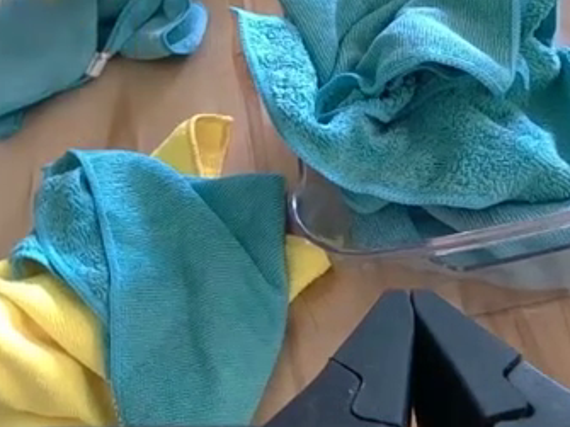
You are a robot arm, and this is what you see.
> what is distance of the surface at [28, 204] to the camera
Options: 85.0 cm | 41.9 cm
41.9 cm
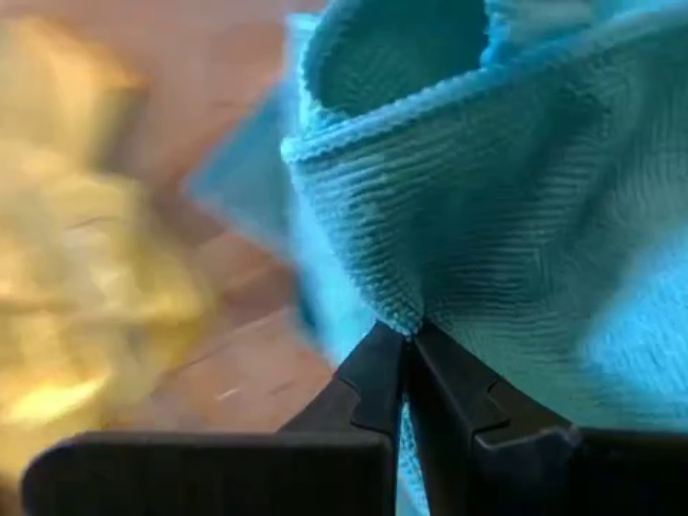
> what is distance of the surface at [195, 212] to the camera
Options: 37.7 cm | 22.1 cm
22.1 cm
